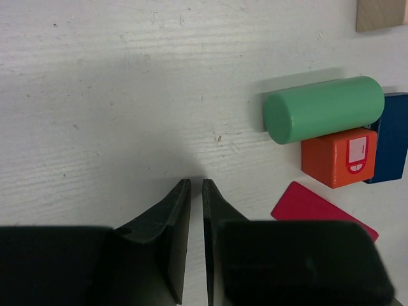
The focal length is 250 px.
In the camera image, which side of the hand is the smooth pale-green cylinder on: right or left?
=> right
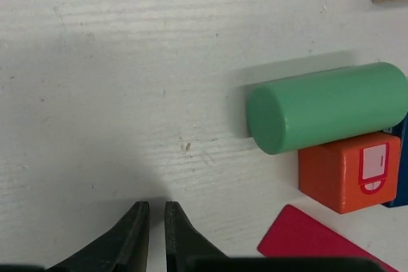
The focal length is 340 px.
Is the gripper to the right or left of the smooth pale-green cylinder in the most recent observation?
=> left
